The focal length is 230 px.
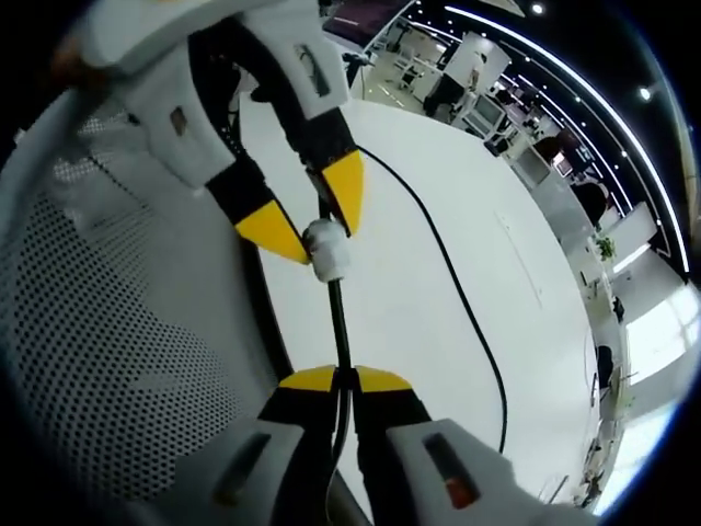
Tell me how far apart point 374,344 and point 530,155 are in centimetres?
285.9

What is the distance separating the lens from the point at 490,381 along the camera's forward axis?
0.282m

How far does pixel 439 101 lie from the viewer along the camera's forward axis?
9.796 ft

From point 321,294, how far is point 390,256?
116 millimetres

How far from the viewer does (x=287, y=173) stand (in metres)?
0.321

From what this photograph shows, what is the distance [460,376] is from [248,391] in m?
0.267

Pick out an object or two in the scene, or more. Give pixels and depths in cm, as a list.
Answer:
- gland (326, 250): 10.9 cm

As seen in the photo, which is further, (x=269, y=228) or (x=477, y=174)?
(x=477, y=174)

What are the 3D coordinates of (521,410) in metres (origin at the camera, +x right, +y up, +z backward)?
(0.321, -0.271, -0.278)

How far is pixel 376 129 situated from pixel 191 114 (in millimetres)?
530

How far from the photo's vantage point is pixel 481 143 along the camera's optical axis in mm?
867

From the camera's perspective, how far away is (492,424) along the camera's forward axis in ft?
0.813

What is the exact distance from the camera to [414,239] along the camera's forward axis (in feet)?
1.153

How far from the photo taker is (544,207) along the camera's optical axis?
997mm

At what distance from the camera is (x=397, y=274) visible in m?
0.307

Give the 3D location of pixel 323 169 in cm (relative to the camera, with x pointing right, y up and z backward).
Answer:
(-1.1, 4.1, -9.3)

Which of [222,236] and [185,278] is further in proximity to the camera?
[222,236]

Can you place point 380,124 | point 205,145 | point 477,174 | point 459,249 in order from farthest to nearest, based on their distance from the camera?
point 477,174 → point 380,124 → point 459,249 → point 205,145
